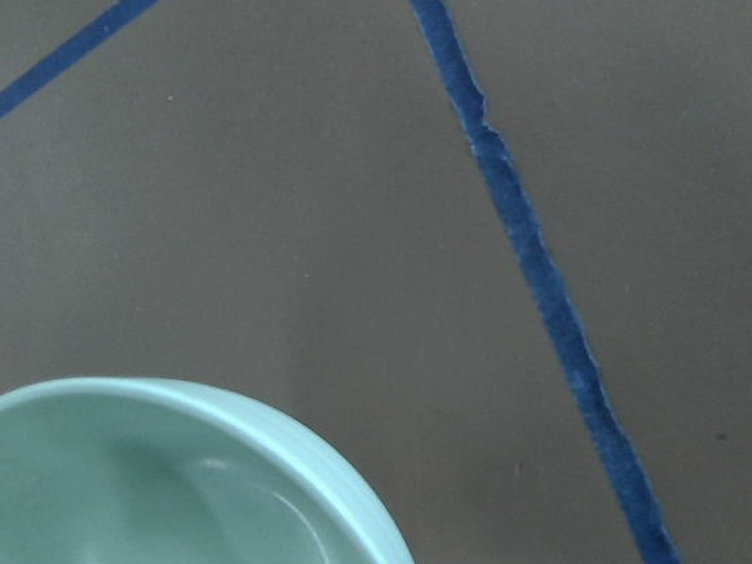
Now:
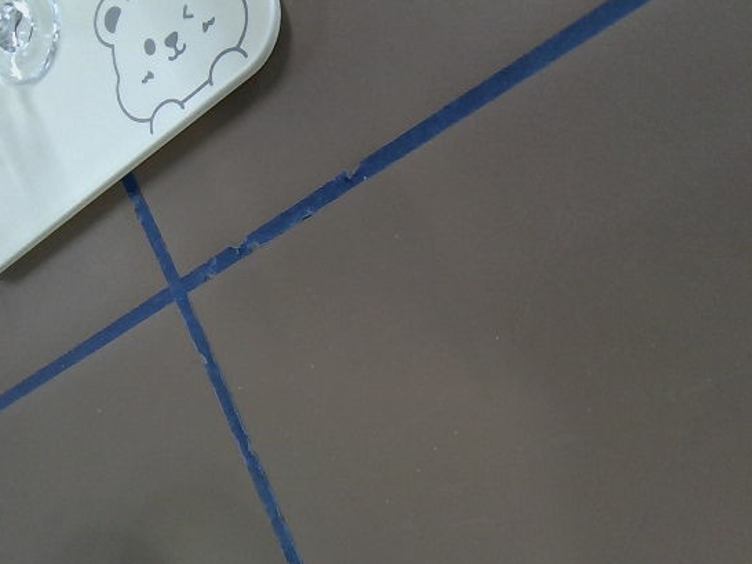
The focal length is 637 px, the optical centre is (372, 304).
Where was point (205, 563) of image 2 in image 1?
[366, 356]
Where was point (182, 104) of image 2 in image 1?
out of view
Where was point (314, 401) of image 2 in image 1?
out of view
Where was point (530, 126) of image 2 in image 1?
out of view
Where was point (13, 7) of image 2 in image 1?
out of view
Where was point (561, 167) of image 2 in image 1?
out of view
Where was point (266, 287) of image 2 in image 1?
out of view
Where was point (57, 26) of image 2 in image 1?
out of view
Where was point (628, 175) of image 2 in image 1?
out of view
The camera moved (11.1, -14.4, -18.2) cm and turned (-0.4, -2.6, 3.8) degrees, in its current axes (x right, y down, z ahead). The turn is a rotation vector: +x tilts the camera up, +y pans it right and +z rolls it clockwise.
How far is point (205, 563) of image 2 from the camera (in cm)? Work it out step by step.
Same point in image 1: (366, 356)
Lens distortion: small
With the camera's turn undone = (366, 356) rotated by (0.4, 2.6, -3.8) degrees = (398, 351)
Parallax in y = 351 - 563 = -212 px
Pixels from centre = 351 - 304 = 47 px
Depth = (focal length * move down - pixels from centre * move ahead) / parallax = (637 * (-14.4) - 47 * (-18.2)) / (-212) = (-9172.8 - (-855.4)) / (-212) = -8317.4 / (-212) = 39.2 cm
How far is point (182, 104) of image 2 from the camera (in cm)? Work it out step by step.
Same point in image 1: out of view, so can't triangulate
Estimated depth ~ 36.6 cm
